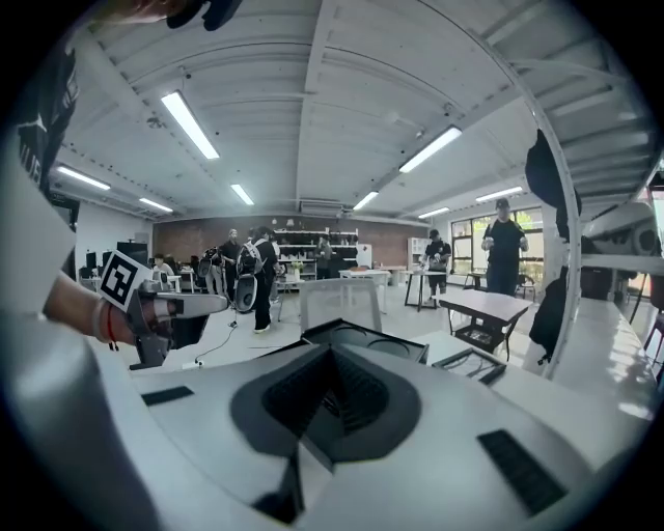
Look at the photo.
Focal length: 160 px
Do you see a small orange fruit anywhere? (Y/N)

N.

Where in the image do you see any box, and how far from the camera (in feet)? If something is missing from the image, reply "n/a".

x=363, y=341, 1 foot

